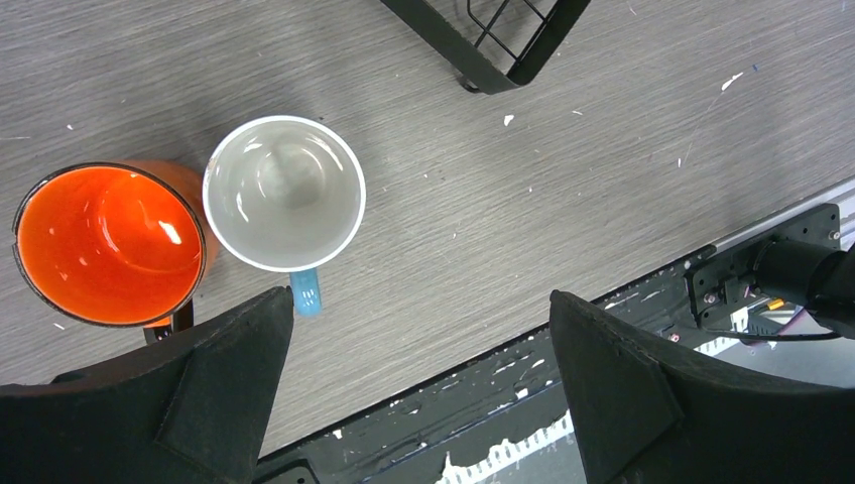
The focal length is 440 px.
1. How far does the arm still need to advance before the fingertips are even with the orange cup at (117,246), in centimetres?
10.7 cm.
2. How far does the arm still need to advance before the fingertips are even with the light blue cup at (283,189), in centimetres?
15.2 cm.
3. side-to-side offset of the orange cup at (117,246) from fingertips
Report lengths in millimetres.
Left 210 mm.
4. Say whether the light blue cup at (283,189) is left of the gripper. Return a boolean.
True
